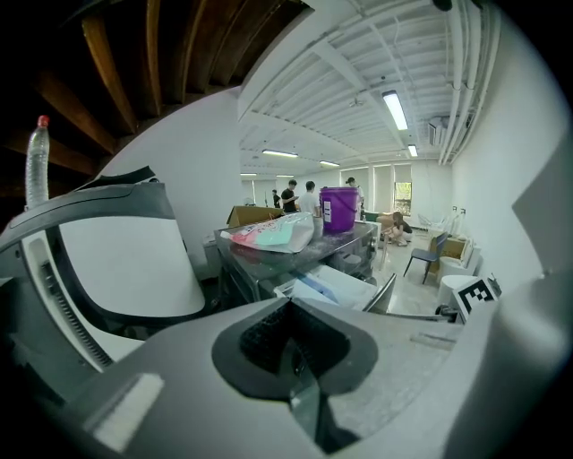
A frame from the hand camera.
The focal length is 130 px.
| camera-to-drawer at (337, 285) distance | 0.9 ft. |
| nearest to cam (the spot at (260, 188)|the spot at (400, 309)) | The spot at (400, 309). |
| distance camera to the spot at (207, 186) | 3.9 ft. |
| distant one of the spot at (378, 124), the spot at (336, 134) | The spot at (336, 134). |
